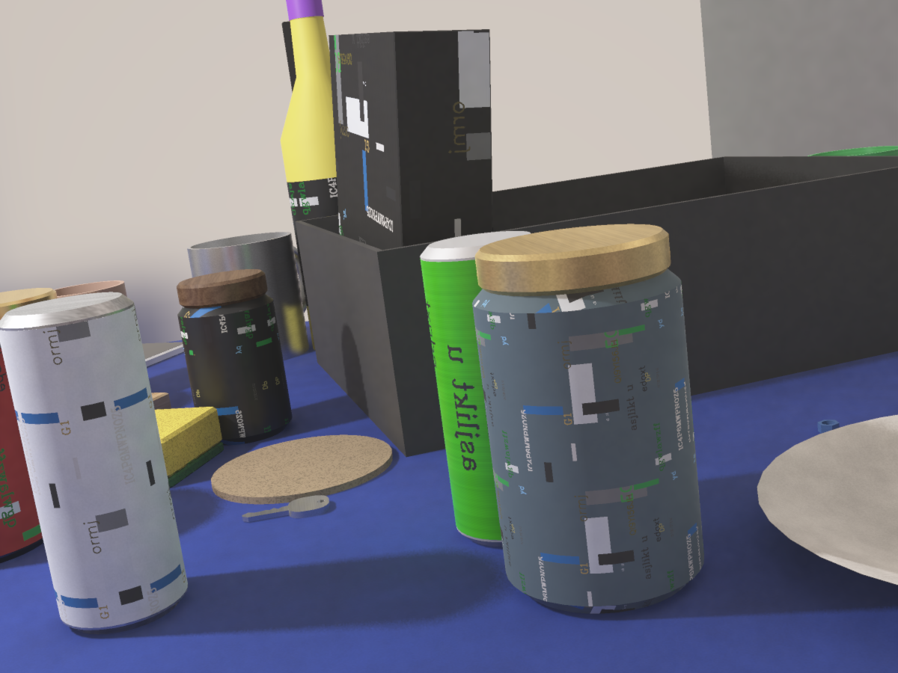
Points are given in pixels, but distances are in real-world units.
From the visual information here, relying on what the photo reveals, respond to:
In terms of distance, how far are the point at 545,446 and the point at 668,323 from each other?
0.06m

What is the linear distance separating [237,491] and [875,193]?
0.44 metres

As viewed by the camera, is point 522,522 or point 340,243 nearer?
point 522,522

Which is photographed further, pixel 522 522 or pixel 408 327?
pixel 408 327

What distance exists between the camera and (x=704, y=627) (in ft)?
1.24

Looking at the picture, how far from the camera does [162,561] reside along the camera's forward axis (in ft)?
1.44

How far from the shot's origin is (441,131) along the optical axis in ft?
2.13

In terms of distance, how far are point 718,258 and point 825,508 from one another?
245 mm

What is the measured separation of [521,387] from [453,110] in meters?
0.31

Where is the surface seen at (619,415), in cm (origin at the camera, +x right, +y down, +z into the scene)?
(6.0, 2.8, 37.5)

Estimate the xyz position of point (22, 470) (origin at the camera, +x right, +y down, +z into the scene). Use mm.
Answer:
(-213, 67, 531)

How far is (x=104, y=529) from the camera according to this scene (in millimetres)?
421

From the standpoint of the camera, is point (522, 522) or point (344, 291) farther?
point (344, 291)

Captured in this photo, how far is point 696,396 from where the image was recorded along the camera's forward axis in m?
0.66

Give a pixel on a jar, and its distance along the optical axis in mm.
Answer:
(590, 416), 374 mm

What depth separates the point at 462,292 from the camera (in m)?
0.44

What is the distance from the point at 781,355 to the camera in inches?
26.53

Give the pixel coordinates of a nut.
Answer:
[827,425]

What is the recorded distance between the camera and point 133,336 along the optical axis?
0.43 metres
